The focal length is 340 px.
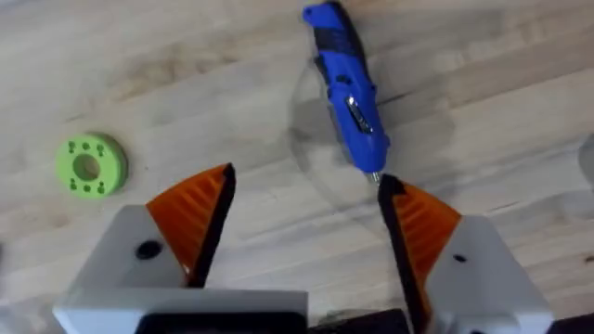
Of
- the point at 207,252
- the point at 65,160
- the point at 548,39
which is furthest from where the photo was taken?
the point at 65,160

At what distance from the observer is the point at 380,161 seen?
0.39 m

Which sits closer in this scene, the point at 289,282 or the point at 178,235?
the point at 178,235

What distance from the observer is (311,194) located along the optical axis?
0.44 metres

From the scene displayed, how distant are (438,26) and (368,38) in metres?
0.08

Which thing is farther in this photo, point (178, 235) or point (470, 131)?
point (470, 131)

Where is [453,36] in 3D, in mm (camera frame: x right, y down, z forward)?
(176, -145, 392)

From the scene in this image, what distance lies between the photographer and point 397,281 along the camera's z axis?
45.6 centimetres

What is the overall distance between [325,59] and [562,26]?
0.27m

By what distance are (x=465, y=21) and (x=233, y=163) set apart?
0.33 metres

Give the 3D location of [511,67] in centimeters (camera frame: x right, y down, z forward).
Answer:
(24.4, -11.0, 39.2)

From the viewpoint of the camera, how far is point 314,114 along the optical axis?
0.42 metres

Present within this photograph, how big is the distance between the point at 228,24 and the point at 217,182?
0.29 metres

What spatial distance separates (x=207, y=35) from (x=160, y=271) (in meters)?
0.35

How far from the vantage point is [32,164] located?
1.535ft

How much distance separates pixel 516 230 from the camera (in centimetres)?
42.8

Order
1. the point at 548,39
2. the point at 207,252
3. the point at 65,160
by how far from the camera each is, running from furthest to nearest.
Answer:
the point at 65,160 > the point at 548,39 > the point at 207,252

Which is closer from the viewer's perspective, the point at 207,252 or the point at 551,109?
the point at 207,252

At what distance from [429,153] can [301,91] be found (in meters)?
0.17

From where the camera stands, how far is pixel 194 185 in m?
0.18

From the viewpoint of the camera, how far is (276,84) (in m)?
0.42

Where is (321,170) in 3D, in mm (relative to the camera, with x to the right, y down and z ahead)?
(26, 11, 434)

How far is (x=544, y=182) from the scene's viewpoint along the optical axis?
0.41 m
